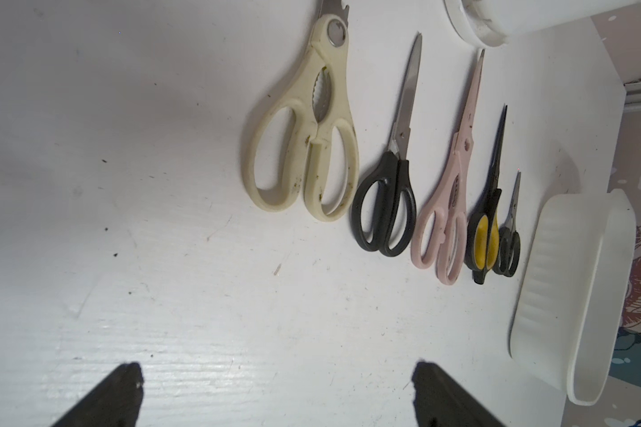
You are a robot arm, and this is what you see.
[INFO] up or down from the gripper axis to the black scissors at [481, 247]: down
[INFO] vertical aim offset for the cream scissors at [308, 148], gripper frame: 3 centimetres up
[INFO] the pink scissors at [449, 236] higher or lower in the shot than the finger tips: higher
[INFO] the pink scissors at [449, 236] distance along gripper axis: 18 centimetres
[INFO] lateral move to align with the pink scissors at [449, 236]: 16 centimetres to the right
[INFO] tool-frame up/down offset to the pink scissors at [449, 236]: 6 centimetres down
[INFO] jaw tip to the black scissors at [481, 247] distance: 30 centimetres
